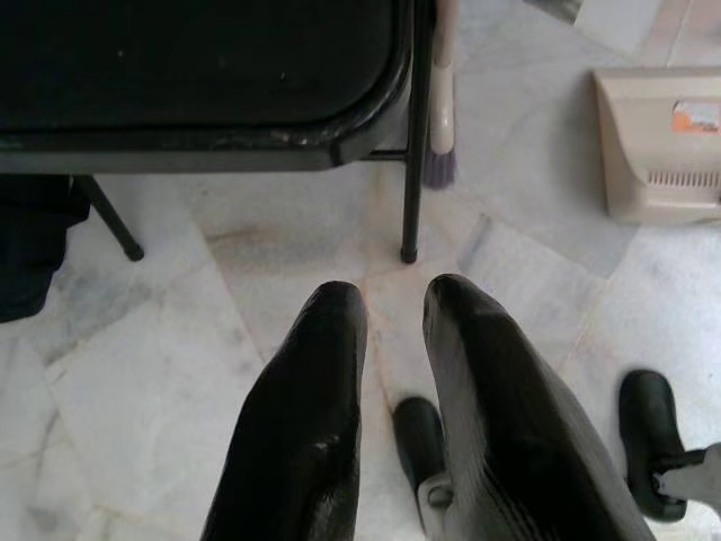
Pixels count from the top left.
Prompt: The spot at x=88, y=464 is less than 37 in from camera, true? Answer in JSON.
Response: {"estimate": true}

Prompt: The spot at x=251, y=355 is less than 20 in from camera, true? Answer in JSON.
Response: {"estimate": false}

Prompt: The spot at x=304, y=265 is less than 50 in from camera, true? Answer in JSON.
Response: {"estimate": true}

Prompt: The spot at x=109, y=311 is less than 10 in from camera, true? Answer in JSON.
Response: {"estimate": false}

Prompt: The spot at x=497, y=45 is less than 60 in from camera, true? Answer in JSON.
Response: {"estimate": true}

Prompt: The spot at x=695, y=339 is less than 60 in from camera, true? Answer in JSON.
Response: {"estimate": true}

